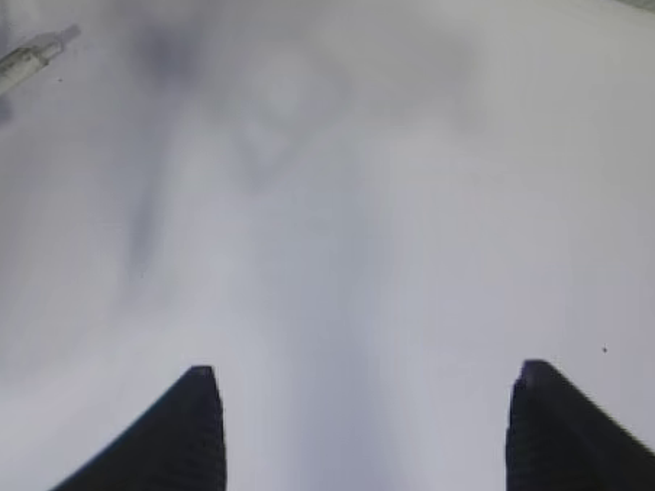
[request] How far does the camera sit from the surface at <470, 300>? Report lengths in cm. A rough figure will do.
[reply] 37 centimetres
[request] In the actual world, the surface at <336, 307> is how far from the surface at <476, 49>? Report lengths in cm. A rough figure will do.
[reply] 16 centimetres
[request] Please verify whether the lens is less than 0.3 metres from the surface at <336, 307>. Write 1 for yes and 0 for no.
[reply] 0
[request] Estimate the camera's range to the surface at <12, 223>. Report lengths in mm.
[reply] 398 millimetres
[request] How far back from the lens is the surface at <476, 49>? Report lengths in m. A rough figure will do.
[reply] 0.38 metres
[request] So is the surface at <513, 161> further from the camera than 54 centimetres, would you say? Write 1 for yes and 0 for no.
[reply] 0
